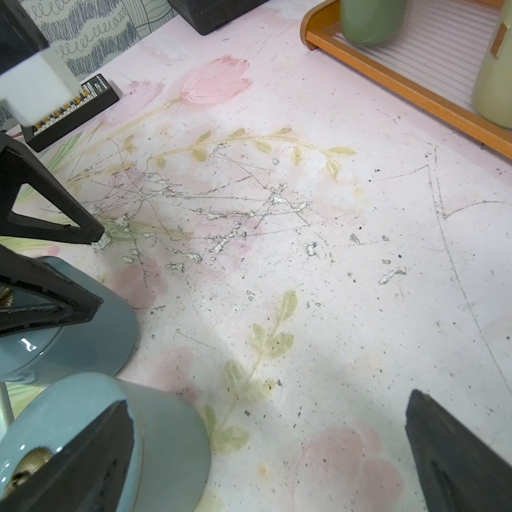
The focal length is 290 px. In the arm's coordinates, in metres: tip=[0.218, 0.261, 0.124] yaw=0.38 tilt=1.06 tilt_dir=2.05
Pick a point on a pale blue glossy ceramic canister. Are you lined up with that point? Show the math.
Pale blue glossy ceramic canister: at (167, 473)
Going straight down, the gripper lands at: (299, 433)
Gap right in the image ≈ -0.062 m
Gap up in the image ≈ -0.018 m
Image right, in the arm's axes = (cos(yaw), sin(yaw)) = (cos(0.38), sin(0.38)) = (0.929, 0.371)
Image up, in the arm's axes = (-sin(yaw), cos(yaw)) = (-0.371, 0.929)
Move = gap right · image right + gap up · image up = -0.062 · (0.929, 0.371) + (-0.018) · (-0.371, 0.929) = (-0.051, -0.040) m
Target = tip + move = (0.218, 0.261) + (-0.051, -0.040) = (0.167, 0.221) m
Length of the move = √((-0.051)² + (-0.040)²) = 0.065 m
Lined up (within 0.02 m)? 0.065 ≥ 0.02, so no
